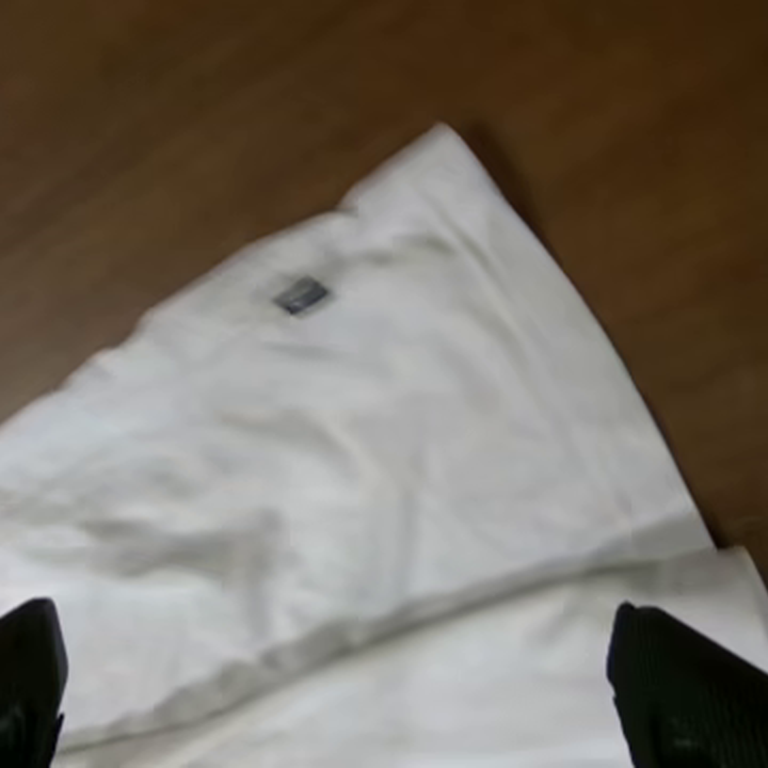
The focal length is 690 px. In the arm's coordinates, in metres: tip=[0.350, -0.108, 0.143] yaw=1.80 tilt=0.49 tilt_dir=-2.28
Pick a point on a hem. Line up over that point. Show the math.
Hem: at (581, 355)
Where the gripper would land: (490, 466)
Offset right in the image ≈ 0.029 m
Offset up in the image ≈ 0.038 m
Image right, in the arm's axes = (cos(yaw), sin(yaw)) = (cos(1.80), sin(1.80)) = (-0.227, 0.974)
Image up, in the arm's axes = (-sin(yaw), cos(yaw)) = (-0.974, -0.227)
Move = offset right × image right + offset up × image up = 0.029 × (-0.227, 0.974) + 0.038 × (-0.974, -0.227) = (-0.044, 0.020) m
Target = tip + move = (0.350, -0.108) + (-0.044, 0.020) = (0.306, -0.088) m
Distance to move = √((-0.044)² + 0.020²) = 0.048 m
Already lined up (within 0.02 m)? 0.048 ≥ 0.02, so no
